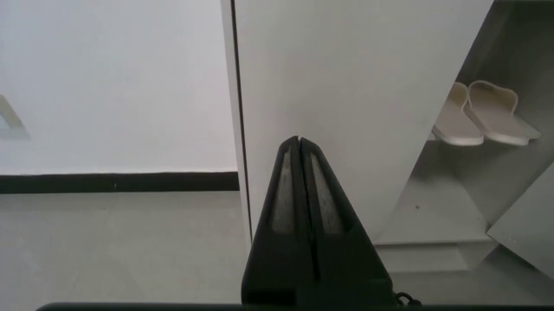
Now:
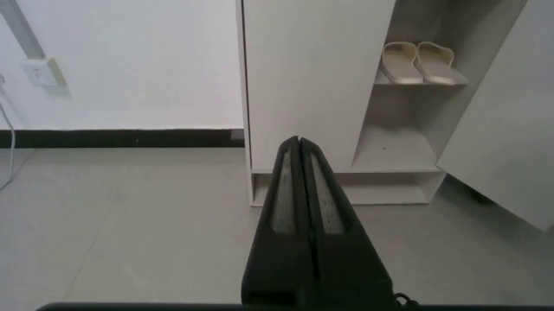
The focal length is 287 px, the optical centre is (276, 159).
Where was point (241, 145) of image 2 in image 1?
[237, 188]
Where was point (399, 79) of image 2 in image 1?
[451, 139]
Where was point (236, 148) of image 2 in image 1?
[232, 191]
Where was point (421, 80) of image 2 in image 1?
[481, 140]
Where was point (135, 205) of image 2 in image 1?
[108, 275]
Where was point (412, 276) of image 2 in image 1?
out of view
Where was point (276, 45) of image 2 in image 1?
[286, 109]
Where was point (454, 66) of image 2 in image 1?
[516, 113]
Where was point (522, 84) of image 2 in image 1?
out of view
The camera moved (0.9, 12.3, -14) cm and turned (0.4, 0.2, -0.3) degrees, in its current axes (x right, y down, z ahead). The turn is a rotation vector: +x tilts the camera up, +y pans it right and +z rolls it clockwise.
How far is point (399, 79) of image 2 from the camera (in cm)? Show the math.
Same point in image 1: (451, 139)
Lens distortion: small
Without the rotation = (451, 139) rotated by (-0.4, -0.2, 0.3) degrees = (450, 142)
Shift in y = 142 - 79 = 63 px
Pixels from centre = 142 - 159 = -17 px
Depth = (focal length × move down - pixels from centre × move ahead) / shift = (287 × 12.3 - (-17) × (-14)) / 63 = (3530.1 - 238) / 63 = 3292.1 / 63 = 52.3 cm
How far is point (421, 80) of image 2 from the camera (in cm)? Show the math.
Same point in image 1: (481, 140)
Lens distortion: small
Without the rotation = (481, 140) rotated by (-0.4, -0.2, 0.3) degrees = (479, 143)
Shift in y = 143 - 80 = 63 px
Pixels from centre = 143 - 159 = -16 px
Depth = (focal length × move down - pixels from centre × move ahead) / shift = (287 × 12.3 - (-16) × (-14)) / 63 = (3530.1 - 224) / 63 = 3306.1 / 63 = 52.5 cm
